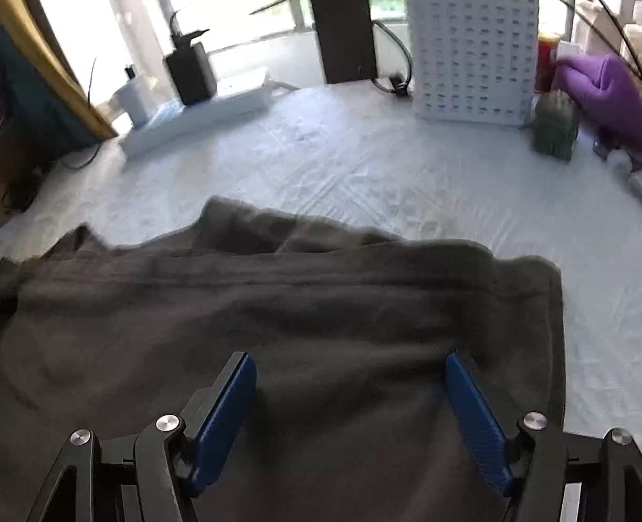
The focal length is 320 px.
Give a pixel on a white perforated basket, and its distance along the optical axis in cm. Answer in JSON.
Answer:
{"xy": [474, 51], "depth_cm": 16.8}

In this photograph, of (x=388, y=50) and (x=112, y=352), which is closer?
(x=112, y=352)

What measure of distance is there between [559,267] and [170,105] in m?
0.40

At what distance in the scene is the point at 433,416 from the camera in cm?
9.7

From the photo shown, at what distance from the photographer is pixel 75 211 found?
28.7 cm

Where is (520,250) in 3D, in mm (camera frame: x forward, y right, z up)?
(138, 98, 6)

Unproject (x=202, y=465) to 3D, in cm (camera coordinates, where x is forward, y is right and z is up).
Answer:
(6.4, -3.0, -4.9)

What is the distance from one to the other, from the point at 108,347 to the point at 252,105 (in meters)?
0.26

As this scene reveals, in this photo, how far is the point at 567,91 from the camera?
188mm

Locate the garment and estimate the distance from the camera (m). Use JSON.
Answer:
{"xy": [300, 297], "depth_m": 0.139}

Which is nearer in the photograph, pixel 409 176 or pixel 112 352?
pixel 112 352

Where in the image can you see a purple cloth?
(625, 108)

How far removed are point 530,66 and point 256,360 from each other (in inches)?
9.78

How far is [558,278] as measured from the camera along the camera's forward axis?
113mm

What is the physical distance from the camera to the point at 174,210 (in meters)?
0.23

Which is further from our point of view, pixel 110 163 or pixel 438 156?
pixel 110 163

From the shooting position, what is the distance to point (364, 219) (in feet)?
0.57

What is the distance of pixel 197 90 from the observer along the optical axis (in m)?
0.29

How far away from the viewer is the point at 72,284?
0.625ft

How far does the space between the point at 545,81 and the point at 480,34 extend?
12.2 centimetres
